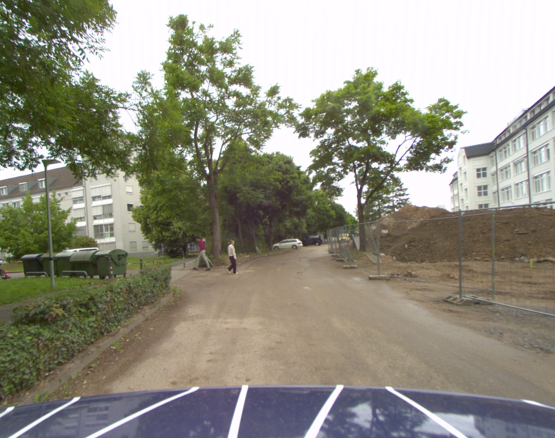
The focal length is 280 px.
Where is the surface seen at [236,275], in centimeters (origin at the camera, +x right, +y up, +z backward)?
(-201, -274, -1309)

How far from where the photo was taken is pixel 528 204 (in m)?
51.4

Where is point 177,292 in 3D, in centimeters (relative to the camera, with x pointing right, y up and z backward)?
(-364, -262, -950)

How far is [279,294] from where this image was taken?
8.76 meters

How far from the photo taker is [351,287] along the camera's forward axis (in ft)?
31.2

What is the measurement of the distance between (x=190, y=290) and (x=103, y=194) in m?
41.6

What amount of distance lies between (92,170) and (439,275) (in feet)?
37.6

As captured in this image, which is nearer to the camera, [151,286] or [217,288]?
[151,286]

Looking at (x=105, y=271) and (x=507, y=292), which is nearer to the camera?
(x=507, y=292)

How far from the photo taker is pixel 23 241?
26.3m

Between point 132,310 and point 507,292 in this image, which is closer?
point 132,310

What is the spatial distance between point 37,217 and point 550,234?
41.6 metres

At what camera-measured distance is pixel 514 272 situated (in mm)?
10880

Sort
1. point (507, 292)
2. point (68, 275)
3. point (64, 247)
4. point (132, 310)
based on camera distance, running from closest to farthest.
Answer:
point (132, 310), point (507, 292), point (68, 275), point (64, 247)

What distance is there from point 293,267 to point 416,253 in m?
6.65

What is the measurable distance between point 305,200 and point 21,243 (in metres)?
30.2

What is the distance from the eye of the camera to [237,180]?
67.3ft

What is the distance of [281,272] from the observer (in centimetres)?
1420

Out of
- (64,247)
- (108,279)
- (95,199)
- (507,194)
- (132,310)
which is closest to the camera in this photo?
(132,310)

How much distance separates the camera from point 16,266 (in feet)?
86.3

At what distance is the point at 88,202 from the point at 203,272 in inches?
1548

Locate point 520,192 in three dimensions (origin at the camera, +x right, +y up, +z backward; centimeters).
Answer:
(4117, 419, -5425)

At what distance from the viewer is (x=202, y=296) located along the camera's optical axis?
846 cm
